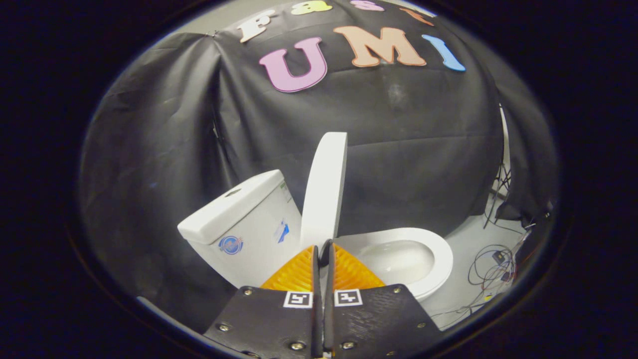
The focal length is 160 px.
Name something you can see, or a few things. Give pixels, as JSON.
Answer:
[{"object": "white toilet", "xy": [319, 219]}]

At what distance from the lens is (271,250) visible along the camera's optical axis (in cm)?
36.6

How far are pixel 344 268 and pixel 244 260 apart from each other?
27.1 cm

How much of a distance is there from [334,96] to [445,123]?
0.533 m

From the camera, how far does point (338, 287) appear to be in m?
0.079

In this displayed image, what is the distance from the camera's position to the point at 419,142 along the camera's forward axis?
0.616 metres

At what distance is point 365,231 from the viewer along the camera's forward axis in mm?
863

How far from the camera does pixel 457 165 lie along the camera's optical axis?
600 millimetres

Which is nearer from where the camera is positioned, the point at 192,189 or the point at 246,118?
the point at 192,189

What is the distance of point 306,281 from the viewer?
0.279ft

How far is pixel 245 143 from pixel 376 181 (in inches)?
25.32

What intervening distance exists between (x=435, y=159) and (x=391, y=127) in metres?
0.270

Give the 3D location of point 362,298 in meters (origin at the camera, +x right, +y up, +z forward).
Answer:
(0.019, -0.066, 0.063)

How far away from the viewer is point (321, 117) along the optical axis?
0.666 metres

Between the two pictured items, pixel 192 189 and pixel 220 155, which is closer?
pixel 192 189

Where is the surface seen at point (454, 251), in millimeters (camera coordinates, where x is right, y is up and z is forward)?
(804, -460, 679)

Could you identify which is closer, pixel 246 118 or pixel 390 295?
pixel 390 295

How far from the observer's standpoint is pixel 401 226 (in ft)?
2.624
